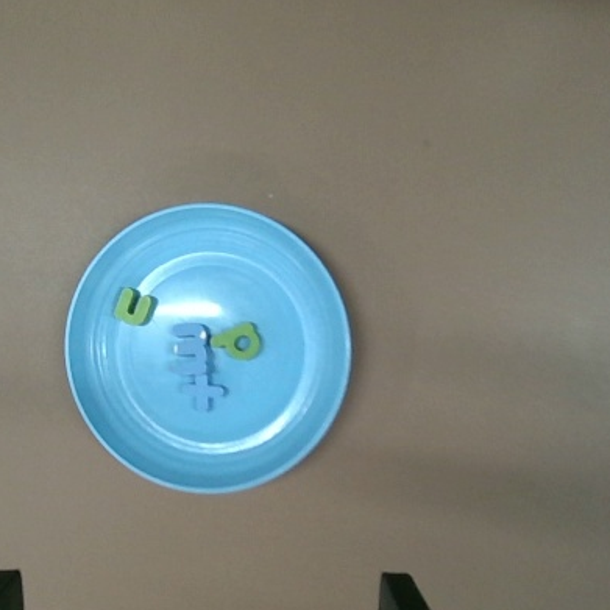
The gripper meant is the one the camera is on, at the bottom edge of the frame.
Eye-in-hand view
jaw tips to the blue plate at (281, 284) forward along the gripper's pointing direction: 26.8 cm
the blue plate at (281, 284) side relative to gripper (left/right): Right
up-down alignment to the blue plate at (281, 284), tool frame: Up by 10.4 cm
